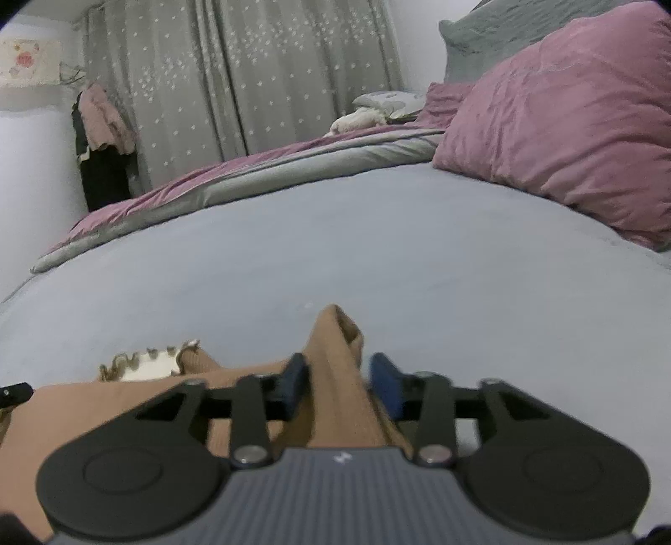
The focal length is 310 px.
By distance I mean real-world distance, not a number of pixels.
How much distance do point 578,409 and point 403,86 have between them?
2.448m

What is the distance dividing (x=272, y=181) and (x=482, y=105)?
57.1cm

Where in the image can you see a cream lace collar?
[147,365]

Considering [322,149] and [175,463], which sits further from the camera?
[322,149]

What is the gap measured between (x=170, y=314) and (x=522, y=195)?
1.642 ft

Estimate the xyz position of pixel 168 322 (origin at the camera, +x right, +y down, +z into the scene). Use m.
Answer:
(-0.178, 0.034, 0.283)

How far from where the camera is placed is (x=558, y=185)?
335 millimetres

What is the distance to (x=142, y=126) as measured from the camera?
1803mm

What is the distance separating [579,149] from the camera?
10.99 inches

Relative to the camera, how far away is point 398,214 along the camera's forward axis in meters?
0.430

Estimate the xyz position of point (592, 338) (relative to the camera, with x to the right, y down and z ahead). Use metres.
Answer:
(0.166, 0.032, 0.155)

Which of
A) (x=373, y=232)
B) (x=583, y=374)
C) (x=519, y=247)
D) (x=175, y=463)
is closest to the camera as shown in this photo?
(x=175, y=463)

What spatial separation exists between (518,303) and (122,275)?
0.599 m

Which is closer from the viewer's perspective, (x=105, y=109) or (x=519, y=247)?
(x=519, y=247)

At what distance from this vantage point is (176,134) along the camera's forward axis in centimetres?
187.1

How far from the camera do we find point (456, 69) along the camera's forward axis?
1.034m

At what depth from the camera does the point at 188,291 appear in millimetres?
342

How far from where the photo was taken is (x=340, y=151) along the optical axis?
2.639ft
